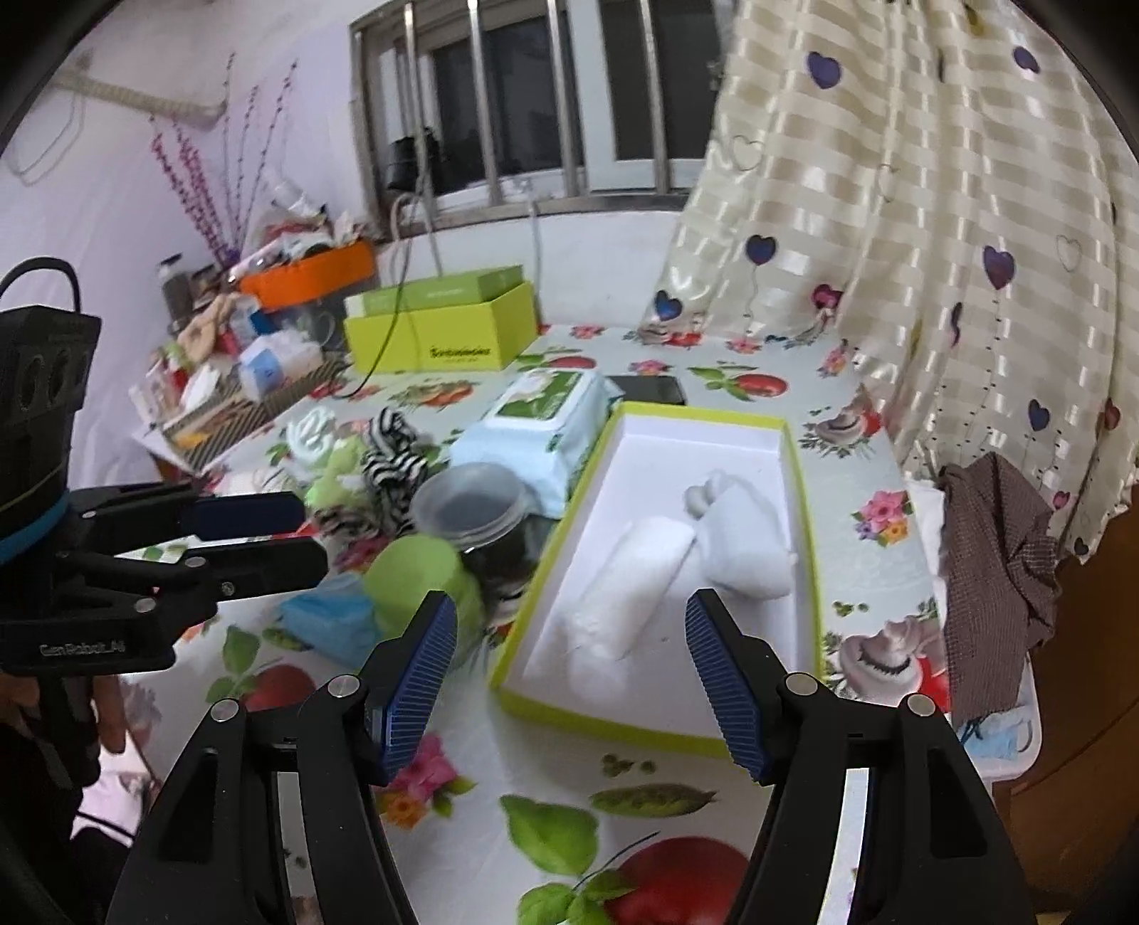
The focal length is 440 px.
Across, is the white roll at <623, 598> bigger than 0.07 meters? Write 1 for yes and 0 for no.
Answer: 0
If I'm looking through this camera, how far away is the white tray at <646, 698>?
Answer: ~0.200 meters
